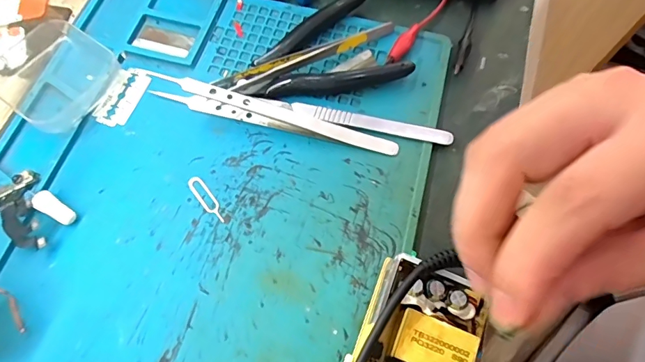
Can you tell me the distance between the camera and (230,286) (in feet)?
0.72

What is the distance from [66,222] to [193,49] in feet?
0.43

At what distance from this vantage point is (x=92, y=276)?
0.22 m

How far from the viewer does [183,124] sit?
256mm

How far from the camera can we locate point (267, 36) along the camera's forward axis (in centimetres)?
28.4

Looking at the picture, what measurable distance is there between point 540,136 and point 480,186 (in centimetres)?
2.4

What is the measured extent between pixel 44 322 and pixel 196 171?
4.23 inches

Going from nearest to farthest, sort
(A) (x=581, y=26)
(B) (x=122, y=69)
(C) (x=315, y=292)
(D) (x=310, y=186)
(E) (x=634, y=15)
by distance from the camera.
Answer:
1. (C) (x=315, y=292)
2. (D) (x=310, y=186)
3. (B) (x=122, y=69)
4. (E) (x=634, y=15)
5. (A) (x=581, y=26)

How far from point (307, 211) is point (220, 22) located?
150 mm

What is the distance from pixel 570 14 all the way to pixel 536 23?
0.44m

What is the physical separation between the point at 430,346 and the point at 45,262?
0.20m

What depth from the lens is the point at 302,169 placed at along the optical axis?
0.803 ft

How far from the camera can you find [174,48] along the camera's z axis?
278mm

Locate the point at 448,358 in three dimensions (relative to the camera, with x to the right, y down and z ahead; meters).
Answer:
(0.055, 0.077, 0.181)

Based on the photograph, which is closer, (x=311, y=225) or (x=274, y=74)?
(x=311, y=225)

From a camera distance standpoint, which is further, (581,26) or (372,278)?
(581,26)

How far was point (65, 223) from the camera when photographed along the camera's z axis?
0.746 ft

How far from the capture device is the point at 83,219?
0.23 m

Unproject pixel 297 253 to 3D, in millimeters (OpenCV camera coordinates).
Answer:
(-14, 39, 225)

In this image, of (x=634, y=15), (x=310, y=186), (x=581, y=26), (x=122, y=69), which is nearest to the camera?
(x=310, y=186)

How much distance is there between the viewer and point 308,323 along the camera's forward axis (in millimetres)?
211

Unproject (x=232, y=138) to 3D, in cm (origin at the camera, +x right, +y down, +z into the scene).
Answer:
(-5.4, -2.6, 25.3)

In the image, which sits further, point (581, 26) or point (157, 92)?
point (581, 26)
